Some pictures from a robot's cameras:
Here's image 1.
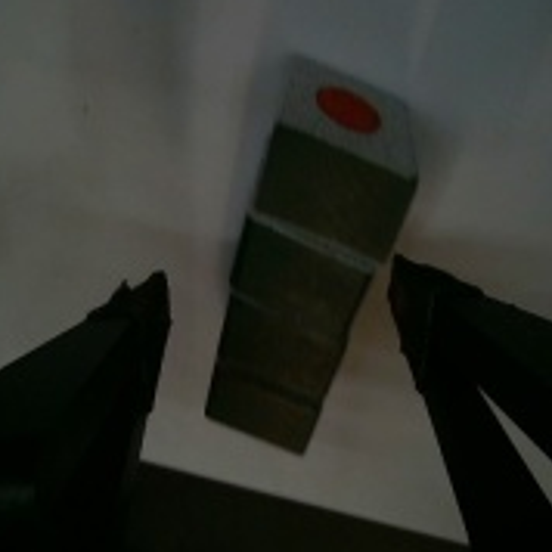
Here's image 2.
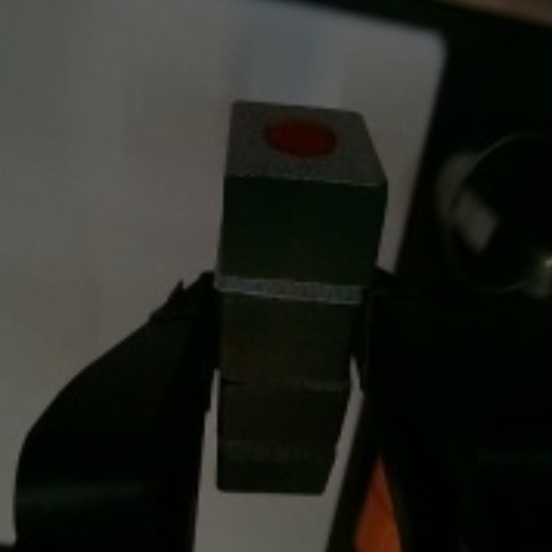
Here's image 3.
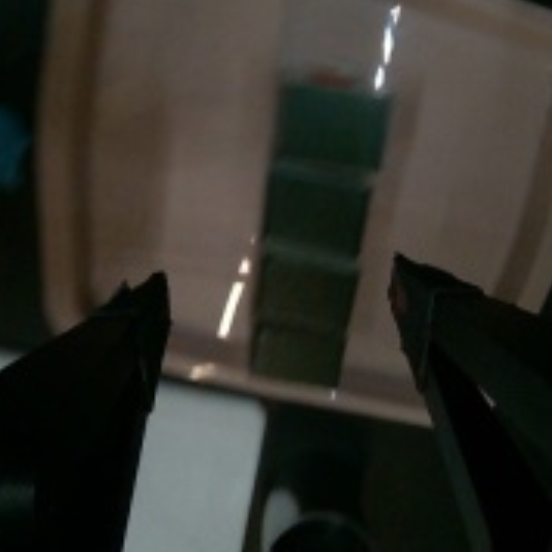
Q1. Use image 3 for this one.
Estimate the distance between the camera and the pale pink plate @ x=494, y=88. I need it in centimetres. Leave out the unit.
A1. 19.9

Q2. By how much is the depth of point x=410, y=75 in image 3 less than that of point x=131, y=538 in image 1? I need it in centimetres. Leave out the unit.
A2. 12.5

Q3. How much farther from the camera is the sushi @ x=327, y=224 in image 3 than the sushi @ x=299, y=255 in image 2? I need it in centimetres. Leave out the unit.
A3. 7.3

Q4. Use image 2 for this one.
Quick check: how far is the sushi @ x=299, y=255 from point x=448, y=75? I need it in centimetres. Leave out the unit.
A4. 14.1

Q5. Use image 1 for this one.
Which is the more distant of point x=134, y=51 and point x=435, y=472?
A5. point x=435, y=472

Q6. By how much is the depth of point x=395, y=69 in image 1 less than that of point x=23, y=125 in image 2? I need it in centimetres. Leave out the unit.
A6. 6.7

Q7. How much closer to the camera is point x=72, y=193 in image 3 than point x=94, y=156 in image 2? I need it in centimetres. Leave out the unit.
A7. 4.1

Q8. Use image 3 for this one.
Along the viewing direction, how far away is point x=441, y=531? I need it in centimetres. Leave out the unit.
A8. 28.5

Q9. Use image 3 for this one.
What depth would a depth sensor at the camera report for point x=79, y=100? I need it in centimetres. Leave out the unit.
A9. 18.0

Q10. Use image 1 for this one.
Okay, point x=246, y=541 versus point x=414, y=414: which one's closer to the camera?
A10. point x=414, y=414

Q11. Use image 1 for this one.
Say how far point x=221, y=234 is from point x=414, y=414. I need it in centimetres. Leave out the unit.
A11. 10.7

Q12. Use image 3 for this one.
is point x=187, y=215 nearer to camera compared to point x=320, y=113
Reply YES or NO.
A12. NO

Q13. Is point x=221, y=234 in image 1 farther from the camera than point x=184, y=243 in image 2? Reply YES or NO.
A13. NO

